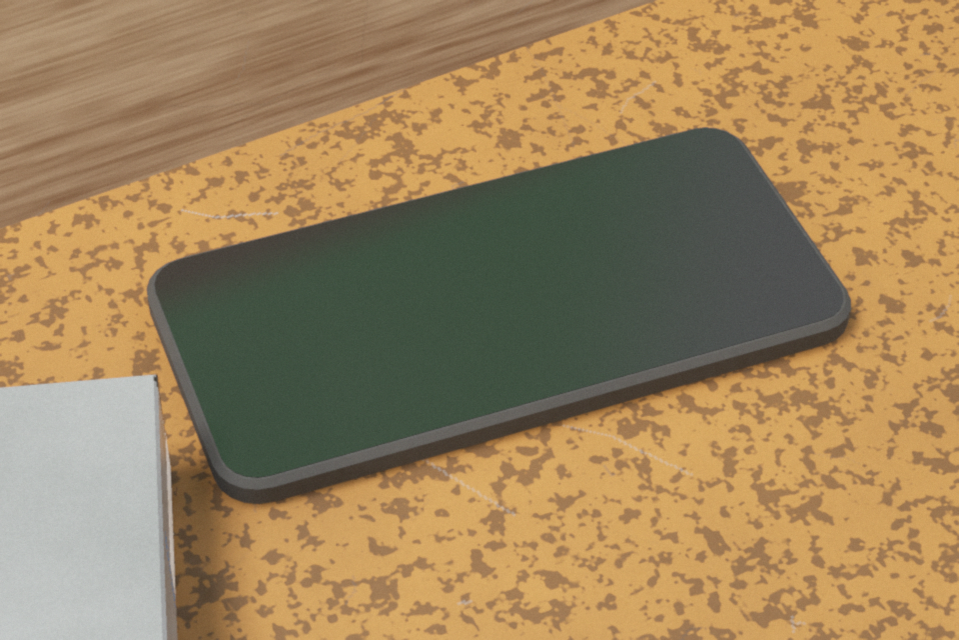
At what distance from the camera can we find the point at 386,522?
18.65 inches

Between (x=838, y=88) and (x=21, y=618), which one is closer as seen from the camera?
(x=21, y=618)

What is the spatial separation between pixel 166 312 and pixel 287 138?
0.074 metres

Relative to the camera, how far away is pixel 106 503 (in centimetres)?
43.5

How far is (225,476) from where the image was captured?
0.473 meters

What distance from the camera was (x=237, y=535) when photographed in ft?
1.545

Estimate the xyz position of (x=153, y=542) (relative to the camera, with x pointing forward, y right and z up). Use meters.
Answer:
(0.428, -0.064, -0.043)

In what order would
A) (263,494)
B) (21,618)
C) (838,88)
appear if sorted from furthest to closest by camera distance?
(838,88), (263,494), (21,618)

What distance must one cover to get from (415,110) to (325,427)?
11.7 centimetres

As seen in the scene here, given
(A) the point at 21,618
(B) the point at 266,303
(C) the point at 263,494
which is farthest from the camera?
(B) the point at 266,303

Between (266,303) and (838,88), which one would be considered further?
(838,88)

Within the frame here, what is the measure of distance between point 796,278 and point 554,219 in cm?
5.9

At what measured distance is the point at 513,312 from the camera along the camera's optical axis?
50.6 cm

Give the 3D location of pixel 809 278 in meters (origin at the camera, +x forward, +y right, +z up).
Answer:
(0.515, 0.077, 0.010)

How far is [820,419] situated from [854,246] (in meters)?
0.058

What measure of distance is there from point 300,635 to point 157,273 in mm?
104

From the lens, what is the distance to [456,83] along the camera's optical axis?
57.5 centimetres

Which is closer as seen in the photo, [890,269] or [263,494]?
[263,494]

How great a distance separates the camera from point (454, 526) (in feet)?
1.553

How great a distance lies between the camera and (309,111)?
28.60 inches

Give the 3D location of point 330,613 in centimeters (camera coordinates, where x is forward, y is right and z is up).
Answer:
(45.7, -3.1, -6.1)

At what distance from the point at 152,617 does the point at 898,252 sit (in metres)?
0.214

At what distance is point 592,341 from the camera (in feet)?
1.641
